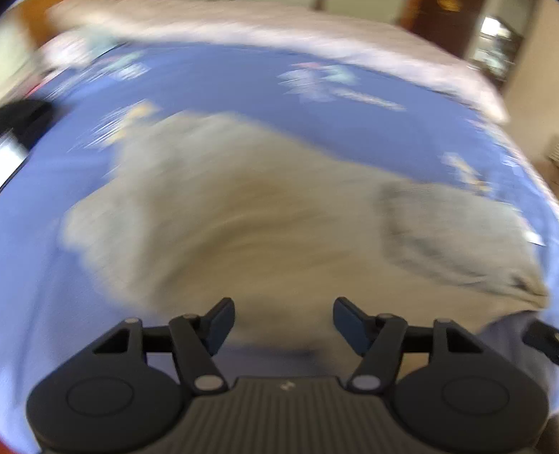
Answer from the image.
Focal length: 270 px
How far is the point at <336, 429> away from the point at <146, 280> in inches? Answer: 6.7 inches.
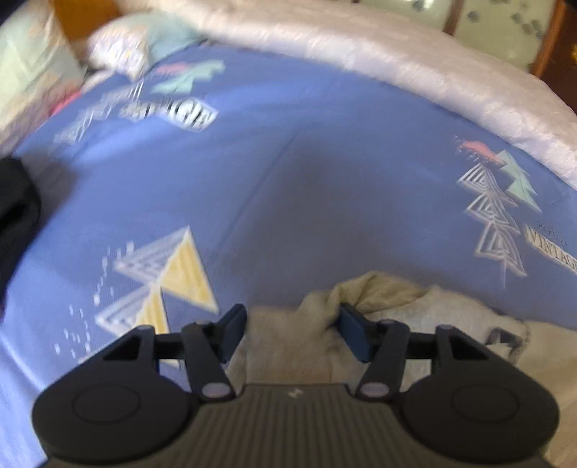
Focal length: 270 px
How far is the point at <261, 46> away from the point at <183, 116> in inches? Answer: 12.7 inches.
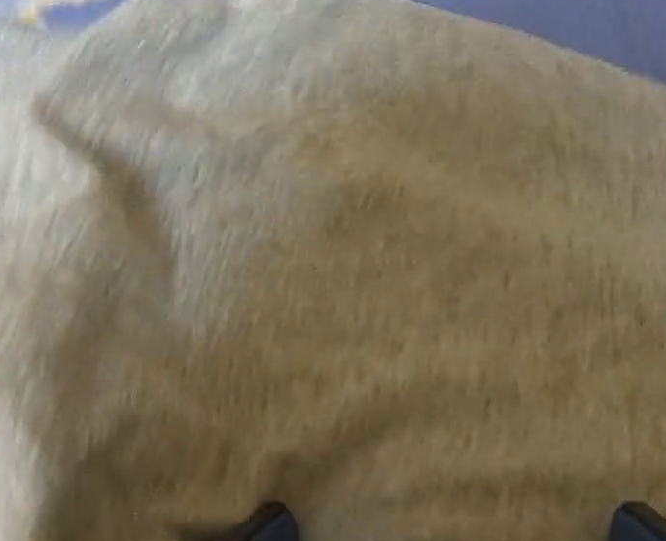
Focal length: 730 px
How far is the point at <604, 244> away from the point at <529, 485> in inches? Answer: 2.6 inches.
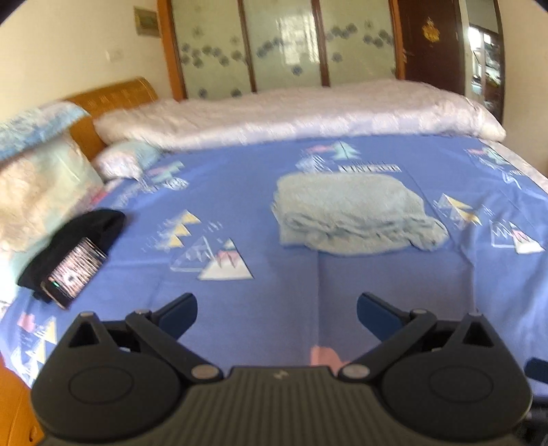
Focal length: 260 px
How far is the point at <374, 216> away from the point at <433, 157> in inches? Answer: 18.4 inches.
